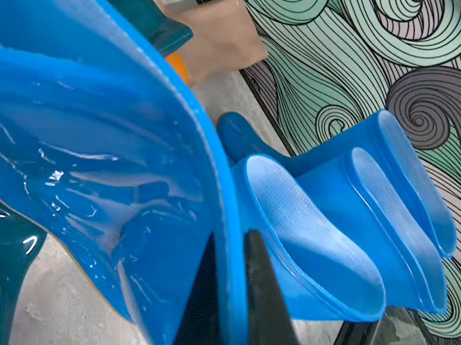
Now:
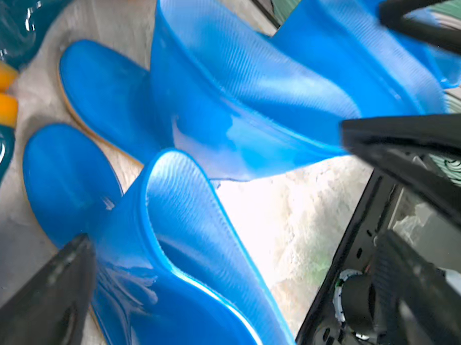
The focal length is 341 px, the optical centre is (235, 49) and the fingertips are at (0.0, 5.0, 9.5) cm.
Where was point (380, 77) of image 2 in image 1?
[392, 240]
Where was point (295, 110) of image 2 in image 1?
[323, 261]
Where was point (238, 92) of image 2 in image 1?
[281, 238]
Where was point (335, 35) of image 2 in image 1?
[360, 196]
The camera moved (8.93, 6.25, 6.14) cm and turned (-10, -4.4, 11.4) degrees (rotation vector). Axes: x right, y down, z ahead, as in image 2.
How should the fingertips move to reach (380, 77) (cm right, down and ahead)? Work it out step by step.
Same point in image 1: (392, 240)
Lens distortion: small, but non-square pixels can throw off triangulation
Depth by eye ≈ 29.2 cm
Right of the camera = (x - centre x) · depth / focal length = (380 - 235) · 29.2 / 341 = 12.4 cm
Down from the camera = (y - centre y) · depth / focal length = (77 - 49) · 29.2 / 341 = 2.4 cm
From the fingertips = (right, down, depth) - fingertips = (12.4, 2.4, 29.2) - (0.0, 5.0, 9.5) = (12.4, -2.6, 19.7) cm
Between the fingers? no
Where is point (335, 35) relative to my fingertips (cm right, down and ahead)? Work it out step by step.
Same point in image 1: (360, 196)
Lens distortion: small, but non-square pixels can throw off triangulation
Depth by eye ≈ 29.2 cm
Right of the camera = (x - centre x) · depth / focal length = (335 - 235) · 29.2 / 341 = 8.6 cm
Down from the camera = (y - centre y) · depth / focal length = (35 - 49) · 29.2 / 341 = -1.2 cm
From the fingertips = (right, down, depth) - fingertips = (8.6, -1.2, 29.2) - (0.0, 5.0, 9.5) = (8.6, -6.2, 19.7) cm
Between the fingers? no
